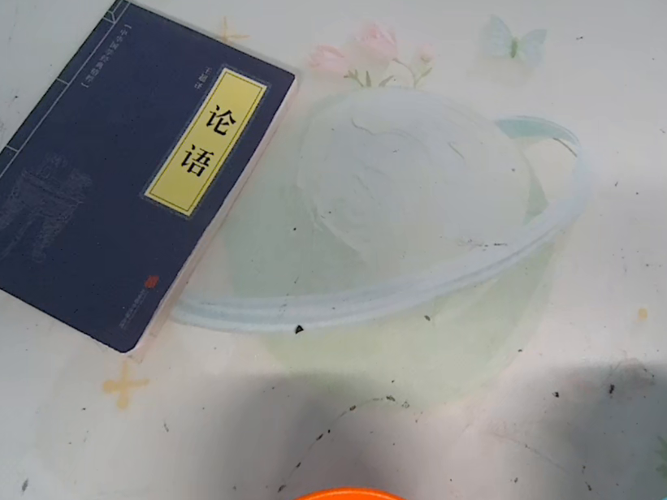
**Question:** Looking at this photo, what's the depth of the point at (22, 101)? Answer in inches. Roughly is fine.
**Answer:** 14 inches.

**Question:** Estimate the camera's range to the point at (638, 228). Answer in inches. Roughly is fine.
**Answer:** 13 inches.

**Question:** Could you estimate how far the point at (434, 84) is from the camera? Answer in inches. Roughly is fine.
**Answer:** 14 inches.

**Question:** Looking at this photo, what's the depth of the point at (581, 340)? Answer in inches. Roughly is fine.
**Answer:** 12 inches.

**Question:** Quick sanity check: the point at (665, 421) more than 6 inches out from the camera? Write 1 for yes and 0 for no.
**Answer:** 1

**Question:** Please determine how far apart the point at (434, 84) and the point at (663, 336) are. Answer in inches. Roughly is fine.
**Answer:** 8 inches.

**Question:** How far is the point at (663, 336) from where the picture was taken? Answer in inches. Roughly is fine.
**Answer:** 12 inches.

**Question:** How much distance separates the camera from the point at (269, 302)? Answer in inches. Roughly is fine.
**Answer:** 12 inches.

